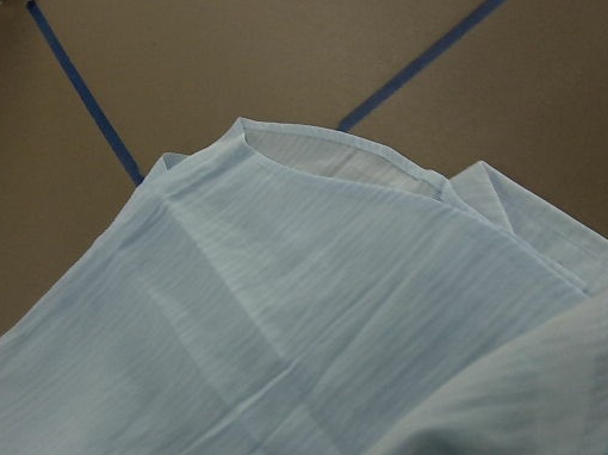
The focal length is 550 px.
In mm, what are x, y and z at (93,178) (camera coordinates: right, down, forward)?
(-167, -39, 435)

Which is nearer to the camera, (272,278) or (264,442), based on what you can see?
(264,442)

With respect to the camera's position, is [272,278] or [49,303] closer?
[272,278]

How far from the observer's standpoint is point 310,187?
0.364 m

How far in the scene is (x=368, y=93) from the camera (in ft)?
1.242

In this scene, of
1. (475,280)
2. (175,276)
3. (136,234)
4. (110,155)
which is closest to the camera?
(475,280)

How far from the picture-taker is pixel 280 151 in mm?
382

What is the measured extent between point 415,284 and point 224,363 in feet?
0.414

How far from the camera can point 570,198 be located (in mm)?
311

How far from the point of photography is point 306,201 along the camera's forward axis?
0.361 meters

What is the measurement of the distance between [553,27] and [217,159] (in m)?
0.240

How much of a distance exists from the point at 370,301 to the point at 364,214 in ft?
0.182

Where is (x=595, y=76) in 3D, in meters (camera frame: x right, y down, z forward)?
(0.175, -0.091, 0.331)

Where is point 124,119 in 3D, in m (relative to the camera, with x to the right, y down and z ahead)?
(-0.146, -0.088, 0.447)

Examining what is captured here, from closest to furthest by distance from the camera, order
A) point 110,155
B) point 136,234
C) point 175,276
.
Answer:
point 175,276
point 136,234
point 110,155

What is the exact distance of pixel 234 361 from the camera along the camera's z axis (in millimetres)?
339

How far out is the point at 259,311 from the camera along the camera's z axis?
0.345 metres

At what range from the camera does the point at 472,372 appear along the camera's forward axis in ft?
0.724

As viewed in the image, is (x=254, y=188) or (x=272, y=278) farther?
(x=254, y=188)

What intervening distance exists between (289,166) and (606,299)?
0.210m

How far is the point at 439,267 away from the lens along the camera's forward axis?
321 mm

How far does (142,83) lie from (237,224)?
16.9cm

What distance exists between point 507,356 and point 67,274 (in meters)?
0.315
